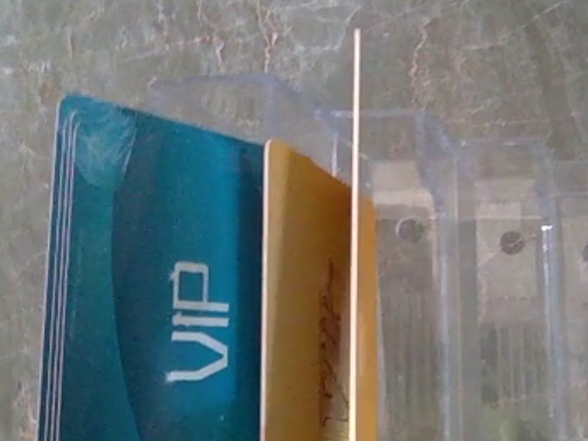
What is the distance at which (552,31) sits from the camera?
0.681ft

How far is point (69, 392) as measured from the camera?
0.339 feet

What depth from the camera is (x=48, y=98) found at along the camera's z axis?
0.253 metres

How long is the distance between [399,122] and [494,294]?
0.206 feet

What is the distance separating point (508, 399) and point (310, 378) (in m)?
0.089

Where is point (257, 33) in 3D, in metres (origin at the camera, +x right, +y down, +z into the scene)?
(-0.012, -0.063, 0.236)

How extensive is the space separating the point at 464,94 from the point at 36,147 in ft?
0.495

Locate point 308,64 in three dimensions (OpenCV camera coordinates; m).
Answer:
(0.005, -0.052, 0.228)

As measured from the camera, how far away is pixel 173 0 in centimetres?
24.8

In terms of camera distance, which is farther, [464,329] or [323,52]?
[323,52]

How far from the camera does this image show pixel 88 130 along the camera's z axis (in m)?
0.113

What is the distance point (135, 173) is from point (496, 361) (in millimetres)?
123

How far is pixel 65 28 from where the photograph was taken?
25.8 centimetres

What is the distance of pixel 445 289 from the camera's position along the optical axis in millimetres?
199

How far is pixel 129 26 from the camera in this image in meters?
0.250

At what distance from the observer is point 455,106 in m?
0.211

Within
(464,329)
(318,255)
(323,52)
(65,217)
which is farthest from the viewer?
(323,52)

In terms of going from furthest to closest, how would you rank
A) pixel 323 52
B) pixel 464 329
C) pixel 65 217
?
1. pixel 323 52
2. pixel 464 329
3. pixel 65 217

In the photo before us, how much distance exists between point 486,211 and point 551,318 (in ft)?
0.123

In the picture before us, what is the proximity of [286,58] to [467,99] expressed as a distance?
0.205 ft

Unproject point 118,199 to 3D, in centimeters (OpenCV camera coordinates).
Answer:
(-2.8, -0.3, 11.4)

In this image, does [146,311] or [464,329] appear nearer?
[146,311]

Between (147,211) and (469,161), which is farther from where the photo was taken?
(469,161)
